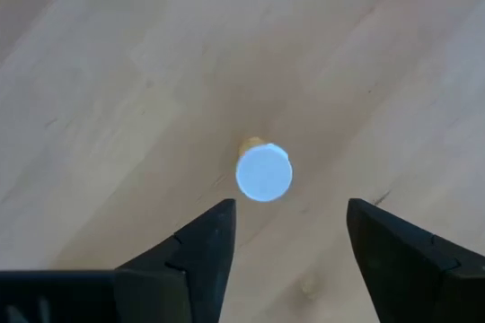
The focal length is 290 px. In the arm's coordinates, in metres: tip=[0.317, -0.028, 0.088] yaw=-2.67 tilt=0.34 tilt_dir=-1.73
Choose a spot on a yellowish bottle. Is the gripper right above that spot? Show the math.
Yellowish bottle: pixel (264, 173)
Where the gripper would land: (267, 197)
Offset right in the picture ≈ -0.001 m
Offset up in the picture ≈ 0.012 m
Picture right, in the arm's axes = (cos(yaw), sin(yaw)) = (cos(-2.67), sin(-2.67)) = (-0.891, -0.454)
Picture up, in the arm's axes = (-sin(yaw), cos(yaw)) = (0.454, -0.891)
Move = offset right × picture right + offset up × picture up = -0.001 × (-0.891, -0.454) + 0.012 × (0.454, -0.891) = (0.006, -0.010) m
Target = tip + move = (0.317, -0.028) + (0.006, -0.010) = (0.323, -0.038) m
Distance to move = √(0.006² + (-0.010)²) = 0.012 m
Lined up (within 0.02 m)? 0.012 < 0.02, so yes
